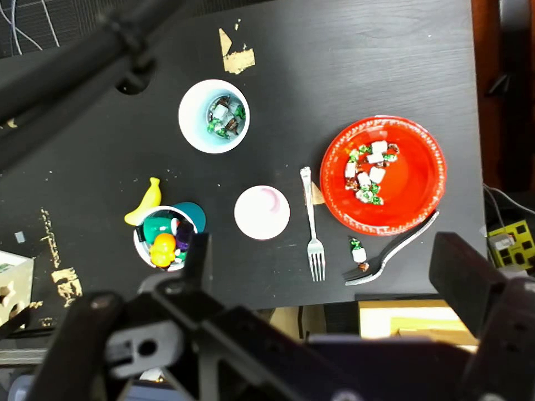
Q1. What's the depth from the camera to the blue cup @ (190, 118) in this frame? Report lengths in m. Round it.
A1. 0.59 meters

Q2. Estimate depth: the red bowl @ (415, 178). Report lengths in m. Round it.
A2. 0.63 meters

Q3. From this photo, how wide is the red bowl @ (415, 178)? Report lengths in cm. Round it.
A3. 18 centimeters

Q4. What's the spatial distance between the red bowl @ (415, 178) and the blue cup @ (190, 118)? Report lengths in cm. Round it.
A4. 35 centimeters

